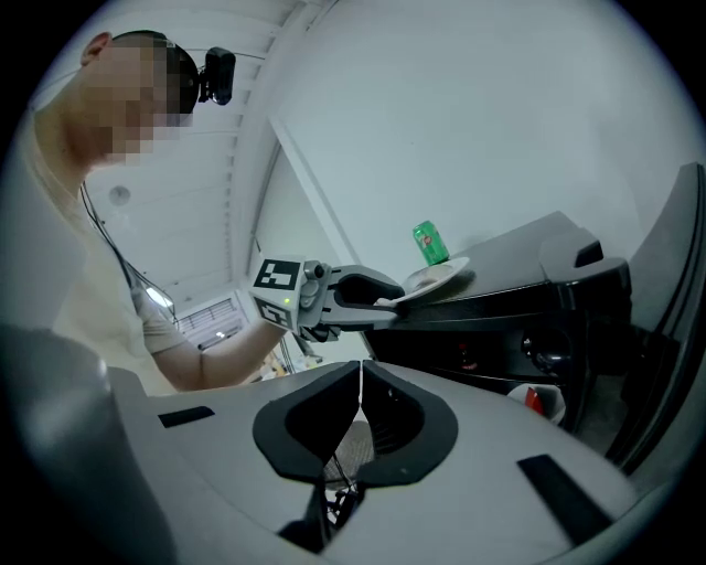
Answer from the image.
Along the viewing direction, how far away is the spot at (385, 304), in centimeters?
21.0 centimeters
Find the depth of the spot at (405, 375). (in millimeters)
86 millimeters
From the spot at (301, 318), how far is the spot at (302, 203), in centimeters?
125.7 centimeters
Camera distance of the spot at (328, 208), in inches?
31.7 inches
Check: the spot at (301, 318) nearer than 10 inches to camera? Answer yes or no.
yes
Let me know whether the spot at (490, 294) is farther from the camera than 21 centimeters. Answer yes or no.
no
